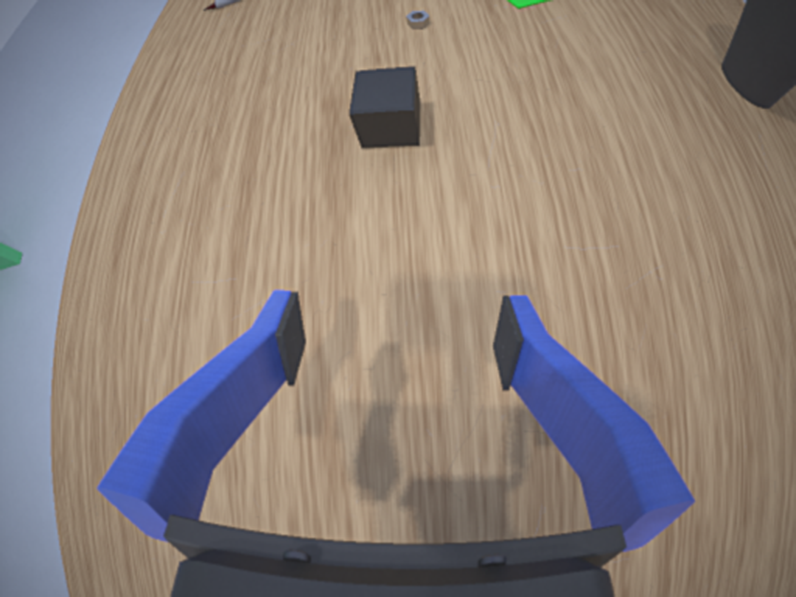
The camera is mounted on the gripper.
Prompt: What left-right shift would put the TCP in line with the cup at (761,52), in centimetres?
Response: right 26.7

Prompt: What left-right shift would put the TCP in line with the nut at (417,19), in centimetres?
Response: right 1.1

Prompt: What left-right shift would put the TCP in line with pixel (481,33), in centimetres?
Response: right 6.0

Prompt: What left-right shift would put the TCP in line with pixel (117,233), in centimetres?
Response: left 22.0

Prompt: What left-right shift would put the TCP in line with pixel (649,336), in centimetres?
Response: right 13.4

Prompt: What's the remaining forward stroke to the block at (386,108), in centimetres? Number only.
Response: 12.1

